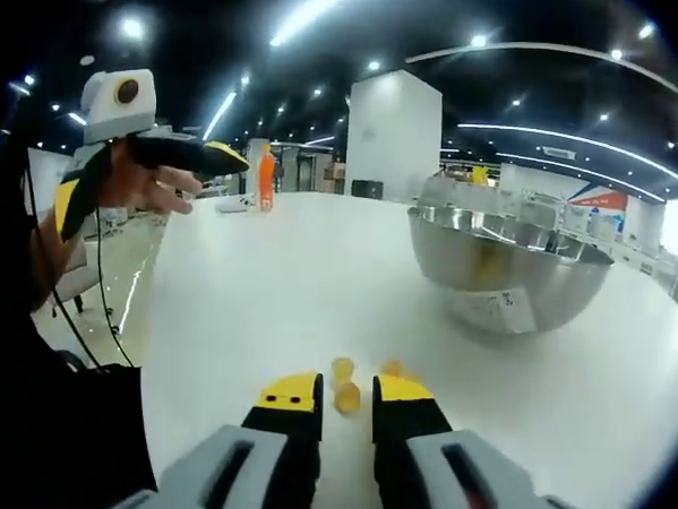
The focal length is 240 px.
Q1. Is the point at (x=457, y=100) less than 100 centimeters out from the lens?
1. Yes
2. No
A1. 2

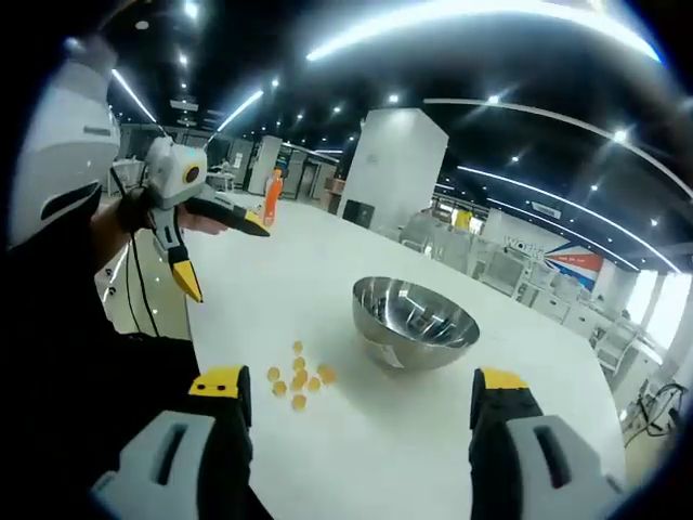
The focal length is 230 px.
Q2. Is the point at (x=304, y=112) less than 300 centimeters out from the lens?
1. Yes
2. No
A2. 2

